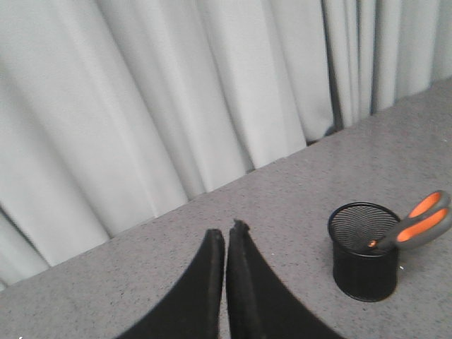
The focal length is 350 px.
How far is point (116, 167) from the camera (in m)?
0.58
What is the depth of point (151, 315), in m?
0.07
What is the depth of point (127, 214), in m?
0.64
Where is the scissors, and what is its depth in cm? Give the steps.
Pixel: (429, 219)
Edge pixels: (404, 218), (424, 243)
Span in the image = √((424 − 404)² + (243 − 218)²) = 32 px
Real span ≈ 3.5 cm
Depth = focal length × real span ÷ span in the image = 350 × 3.5 ÷ 32 = 38.3 cm
